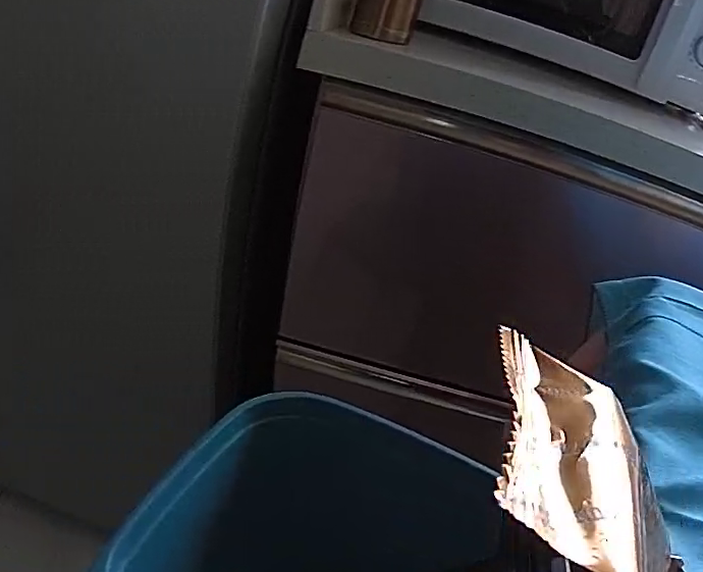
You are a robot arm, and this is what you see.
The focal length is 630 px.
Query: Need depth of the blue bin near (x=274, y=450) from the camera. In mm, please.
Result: 354
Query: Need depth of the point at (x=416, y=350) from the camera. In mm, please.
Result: 756
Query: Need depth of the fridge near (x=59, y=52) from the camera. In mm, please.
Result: 570
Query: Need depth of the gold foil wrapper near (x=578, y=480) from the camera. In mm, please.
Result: 105
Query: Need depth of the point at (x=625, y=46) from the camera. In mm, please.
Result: 692
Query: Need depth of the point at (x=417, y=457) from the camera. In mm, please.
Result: 339
